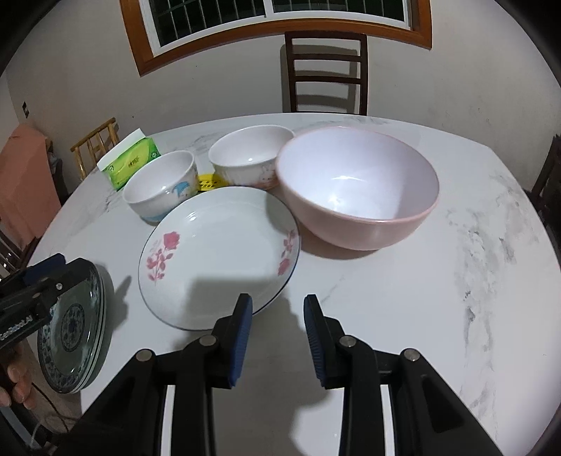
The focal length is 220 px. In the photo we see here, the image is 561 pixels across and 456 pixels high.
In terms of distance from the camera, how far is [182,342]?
17.3 centimetres

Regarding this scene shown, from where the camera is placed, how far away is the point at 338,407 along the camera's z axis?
126 millimetres

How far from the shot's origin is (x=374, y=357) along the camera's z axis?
0.210ft

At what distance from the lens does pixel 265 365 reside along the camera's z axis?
15.6 cm

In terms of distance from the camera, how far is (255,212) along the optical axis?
24.4cm

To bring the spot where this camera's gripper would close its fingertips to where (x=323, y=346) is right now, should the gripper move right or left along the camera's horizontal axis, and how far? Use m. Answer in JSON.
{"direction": "right", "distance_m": 0.017}

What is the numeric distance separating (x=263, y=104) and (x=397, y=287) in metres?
1.088

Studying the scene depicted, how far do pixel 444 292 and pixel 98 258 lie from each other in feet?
1.530

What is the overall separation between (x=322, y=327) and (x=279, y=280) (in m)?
0.096

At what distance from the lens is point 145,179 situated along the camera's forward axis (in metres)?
0.278

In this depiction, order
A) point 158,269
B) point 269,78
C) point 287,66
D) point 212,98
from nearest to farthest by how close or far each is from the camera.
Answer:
point 158,269
point 287,66
point 269,78
point 212,98

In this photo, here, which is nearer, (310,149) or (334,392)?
(334,392)

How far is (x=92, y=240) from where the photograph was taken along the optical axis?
0.288 metres

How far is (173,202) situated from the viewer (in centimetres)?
23.8

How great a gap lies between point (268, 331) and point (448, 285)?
0.189m

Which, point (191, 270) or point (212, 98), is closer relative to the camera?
point (191, 270)

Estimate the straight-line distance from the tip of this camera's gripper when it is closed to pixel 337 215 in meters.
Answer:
0.066

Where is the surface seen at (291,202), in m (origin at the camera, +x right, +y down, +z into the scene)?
(0.011, -0.032, 0.171)

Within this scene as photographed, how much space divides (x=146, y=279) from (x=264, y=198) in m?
0.157

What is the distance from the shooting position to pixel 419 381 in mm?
49

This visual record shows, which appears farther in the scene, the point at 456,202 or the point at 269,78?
the point at 269,78

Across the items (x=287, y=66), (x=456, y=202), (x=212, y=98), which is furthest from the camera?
(x=212, y=98)

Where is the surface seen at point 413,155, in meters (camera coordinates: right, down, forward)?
(0.144, -0.091, 0.179)

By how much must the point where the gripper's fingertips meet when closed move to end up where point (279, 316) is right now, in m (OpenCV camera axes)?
(0.001, 0.028, 0.052)

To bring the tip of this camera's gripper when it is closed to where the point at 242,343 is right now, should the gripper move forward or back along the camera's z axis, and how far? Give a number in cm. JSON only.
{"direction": "back", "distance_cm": 4.5}

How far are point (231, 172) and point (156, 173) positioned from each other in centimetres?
14.9

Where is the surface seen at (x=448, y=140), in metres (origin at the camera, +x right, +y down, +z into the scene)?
(0.411, -0.245, 0.349)
